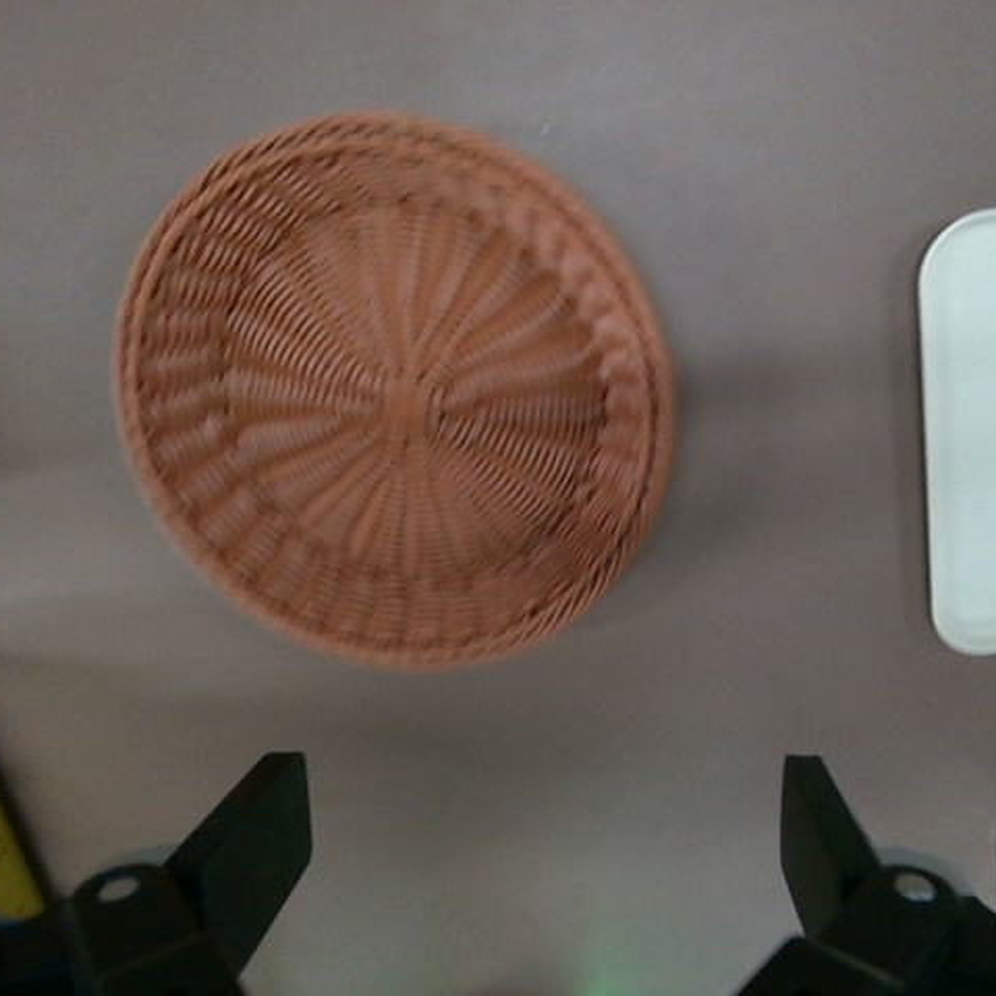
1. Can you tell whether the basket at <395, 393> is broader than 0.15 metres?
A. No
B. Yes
B. Yes
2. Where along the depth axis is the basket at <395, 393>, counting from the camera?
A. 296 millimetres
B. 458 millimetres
B. 458 millimetres
